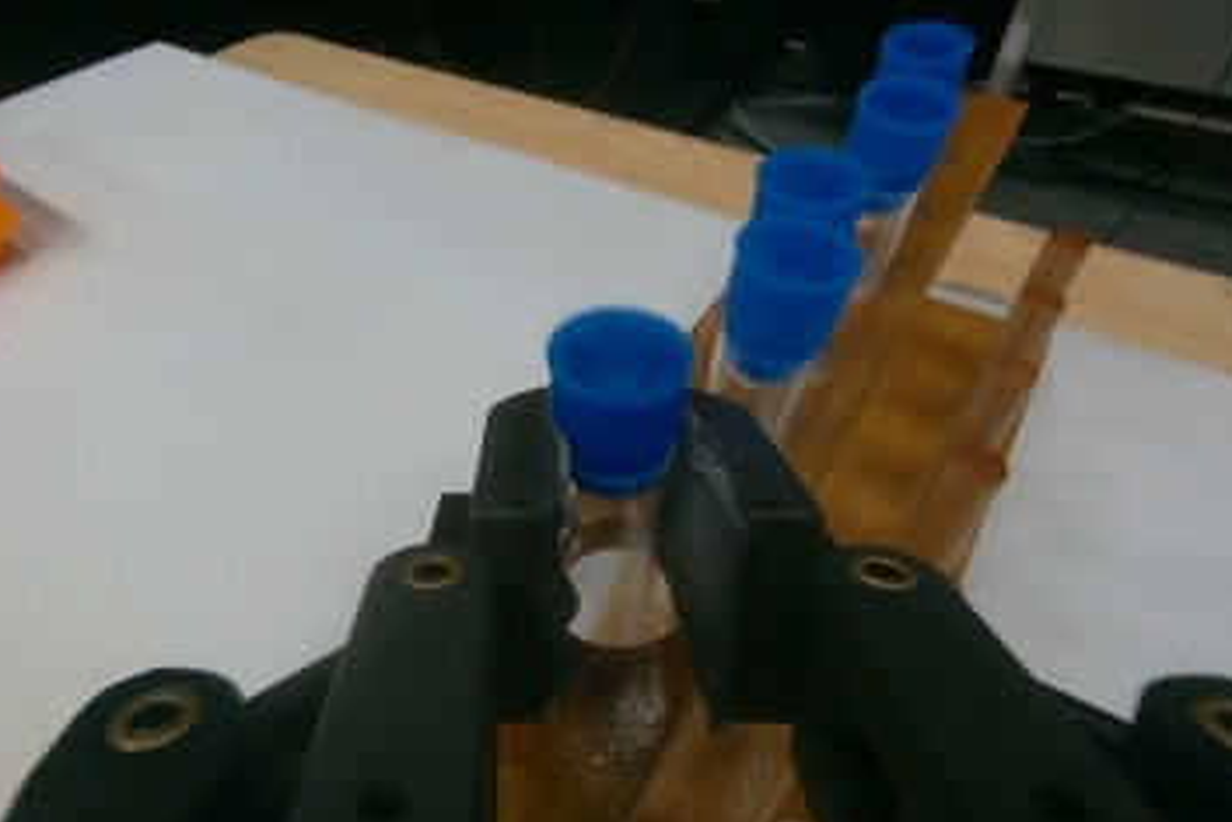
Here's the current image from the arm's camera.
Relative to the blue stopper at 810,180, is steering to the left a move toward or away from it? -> away from
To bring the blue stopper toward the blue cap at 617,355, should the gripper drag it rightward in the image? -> no
